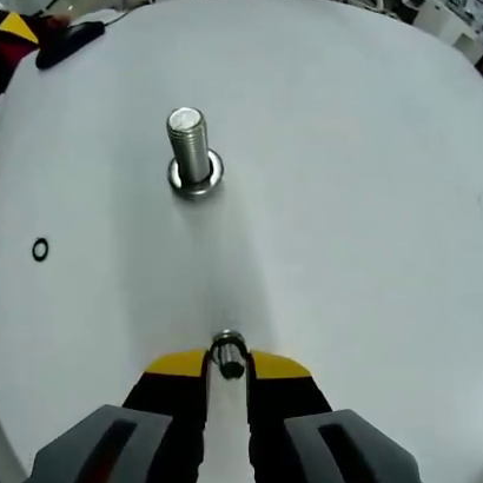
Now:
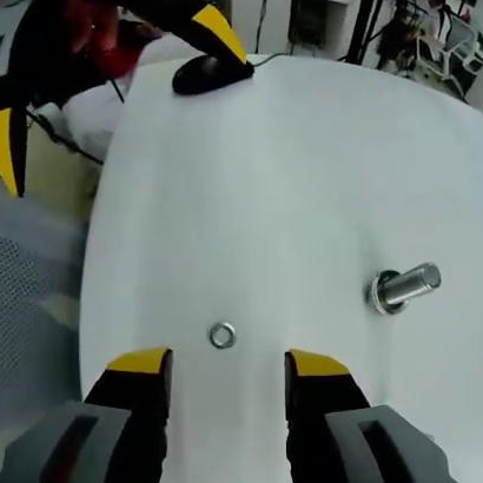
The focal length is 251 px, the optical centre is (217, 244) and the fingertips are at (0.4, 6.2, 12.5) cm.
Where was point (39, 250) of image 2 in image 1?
out of view
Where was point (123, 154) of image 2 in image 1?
[4, 136]
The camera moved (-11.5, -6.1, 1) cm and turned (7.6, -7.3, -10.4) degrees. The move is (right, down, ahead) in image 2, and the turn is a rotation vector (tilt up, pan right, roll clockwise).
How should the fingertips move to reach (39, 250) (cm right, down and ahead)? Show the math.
Match in image 1: out of view, so can't triangulate
Depth ≈ 17.4 cm
Right of the camera ≈ -15.2 cm
Down from the camera ≈ 0.5 cm
From the fingertips = (right, down, depth) − fingertips = (-15.2, 0.5, 17.4) − (0.4, 6.2, 12.5) = (-15.6, -5.7, 4.9) cm
Between the fingers? no
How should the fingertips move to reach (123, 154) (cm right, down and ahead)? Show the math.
Match in image 1: (4, 136)
Lens distortion: too large to triangulate
Depth ≈ 23.7 cm
Right of the camera ≈ -9.9 cm
Down from the camera ≈ -9.4 cm
From the fingertips = (right, down, depth) − fingertips = (-9.9, -9.4, 23.7) − (0.4, 6.2, 12.5) = (-10.3, -15.6, 11.2) cm
Between the fingers? no
